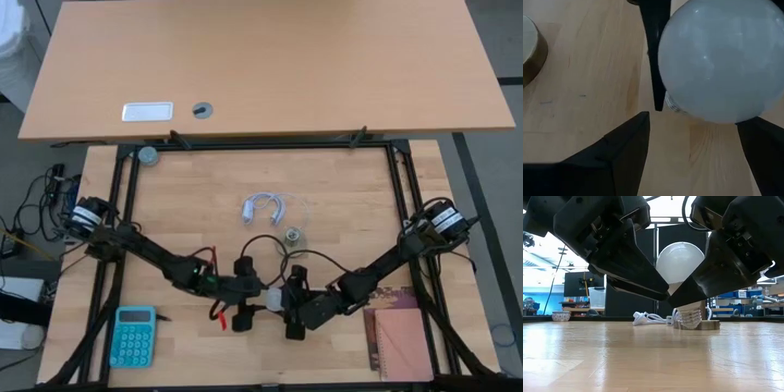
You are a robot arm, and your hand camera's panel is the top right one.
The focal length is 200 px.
Left/right offset of the bulb located at [727, 64] with respect to the end effector?
0.3 inches to the right.
